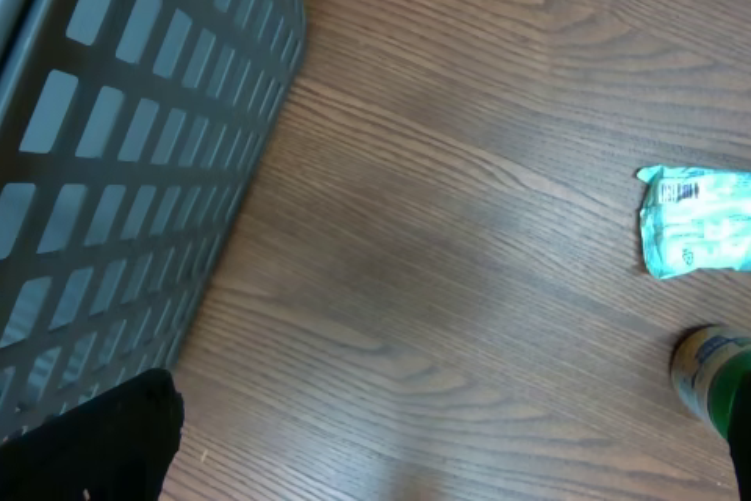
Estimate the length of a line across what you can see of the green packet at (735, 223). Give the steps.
True size ≈ 6.6 cm
Edge pixels: (733, 269), (738, 172)
Size in pixels = √((738 - 733)² + (269 - 172)²) = 97 px
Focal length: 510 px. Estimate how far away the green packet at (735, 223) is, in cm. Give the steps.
Distance = focal length × true size / size in pixels = 510 × 6.6 / 97 = 34.7 cm
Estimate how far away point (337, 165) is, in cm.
38.6
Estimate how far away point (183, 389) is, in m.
0.401
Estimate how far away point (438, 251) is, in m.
0.382
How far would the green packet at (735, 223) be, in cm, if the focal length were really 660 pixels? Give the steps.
Distance = focal length × true size / size in pixels = 660 × 6.6 / 97 = 44.9 cm
